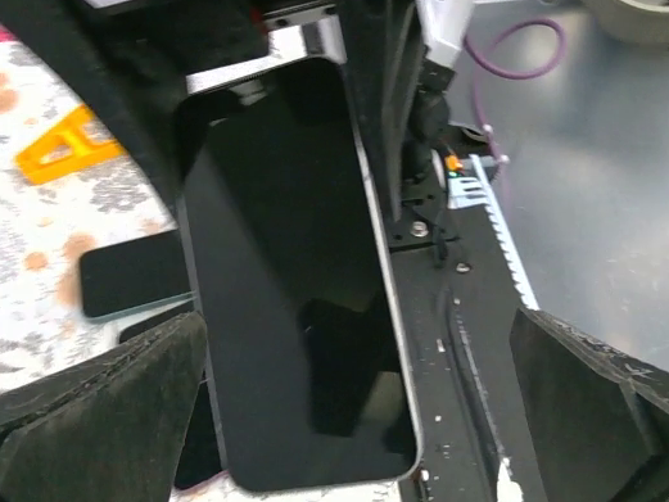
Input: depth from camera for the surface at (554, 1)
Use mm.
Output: Around 702 mm.
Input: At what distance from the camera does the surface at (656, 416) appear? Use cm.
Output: Approximately 7.5 cm.
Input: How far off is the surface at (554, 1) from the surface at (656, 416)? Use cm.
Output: 75.6 cm
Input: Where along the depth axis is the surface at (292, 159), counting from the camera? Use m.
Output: I'd estimate 0.190 m.
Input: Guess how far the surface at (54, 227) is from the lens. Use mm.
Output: About 534 mm from the camera.
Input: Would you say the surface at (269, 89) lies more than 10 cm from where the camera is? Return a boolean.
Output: True
